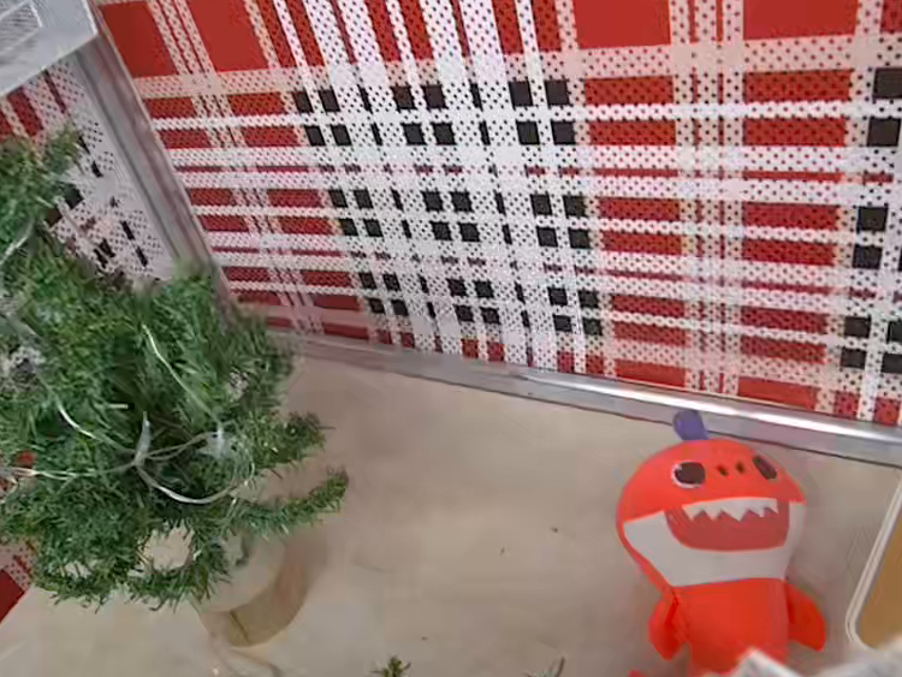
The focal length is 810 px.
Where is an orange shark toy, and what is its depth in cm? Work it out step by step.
Location: (708, 509)
Edge pixels: (634, 555), (800, 524)
Size in the image = sqrt((800 - 634)**2 + (555 - 524)**2) = 169 px
Real size ~ 11.2 cm
Depth = focal length * real size / size in the image = 810 * 11.2 / 169 = 53.7 cm
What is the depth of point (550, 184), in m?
0.703
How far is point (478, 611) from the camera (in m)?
0.648
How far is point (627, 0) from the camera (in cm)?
56.4
